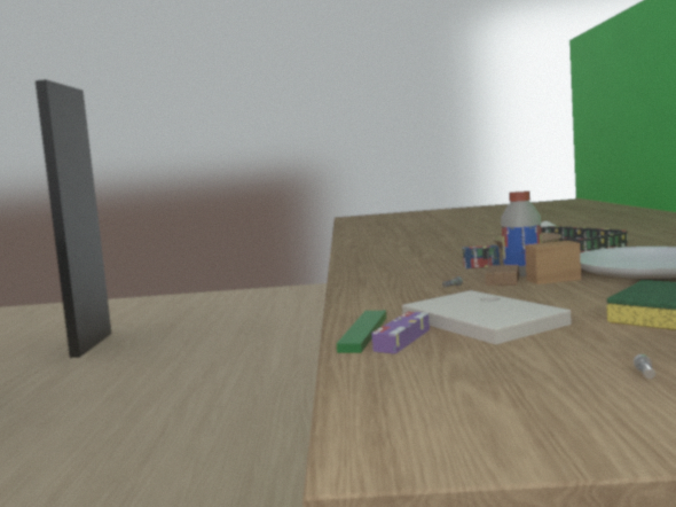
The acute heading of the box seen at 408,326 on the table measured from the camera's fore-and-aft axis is 30 deg.
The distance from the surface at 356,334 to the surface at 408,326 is 0.053 meters.
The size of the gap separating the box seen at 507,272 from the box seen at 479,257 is 0.084 meters.
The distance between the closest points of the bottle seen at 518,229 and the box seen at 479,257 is 0.039 meters.
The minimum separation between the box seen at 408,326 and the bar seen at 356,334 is 0.011 meters.
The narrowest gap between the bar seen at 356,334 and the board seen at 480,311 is 0.018 meters.
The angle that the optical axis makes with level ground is 8 deg.
